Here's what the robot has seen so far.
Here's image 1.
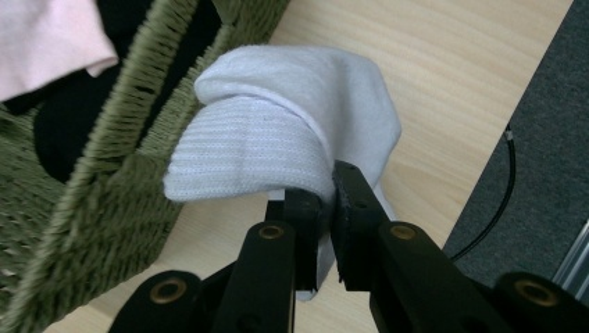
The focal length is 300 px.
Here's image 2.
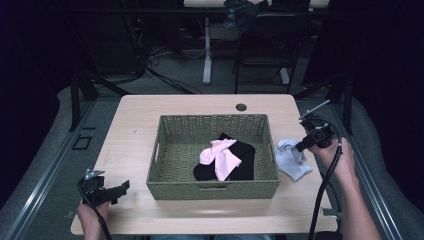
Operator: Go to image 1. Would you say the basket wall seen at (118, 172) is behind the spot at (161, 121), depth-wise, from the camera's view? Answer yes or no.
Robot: No.
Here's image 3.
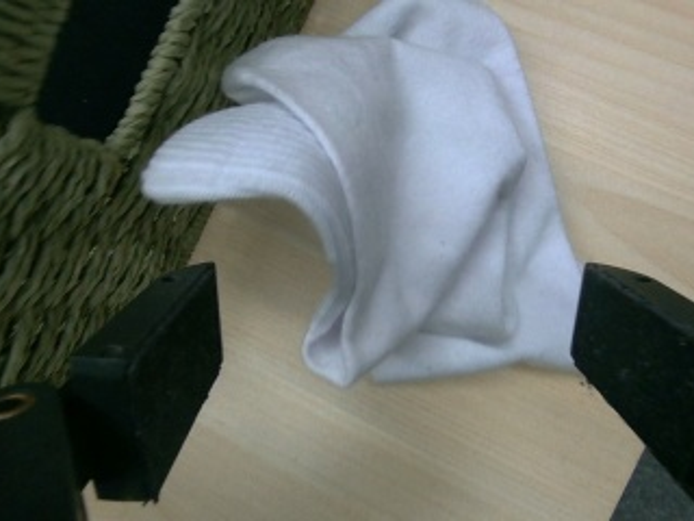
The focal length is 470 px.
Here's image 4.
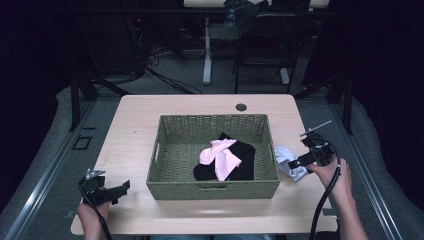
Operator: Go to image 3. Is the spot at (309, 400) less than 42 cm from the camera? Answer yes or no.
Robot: Yes.
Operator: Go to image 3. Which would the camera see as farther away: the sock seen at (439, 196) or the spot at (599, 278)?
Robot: The sock seen at (439, 196).
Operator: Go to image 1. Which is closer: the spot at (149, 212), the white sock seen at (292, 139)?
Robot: The white sock seen at (292, 139).
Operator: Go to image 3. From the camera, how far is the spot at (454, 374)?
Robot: 17.5 cm.
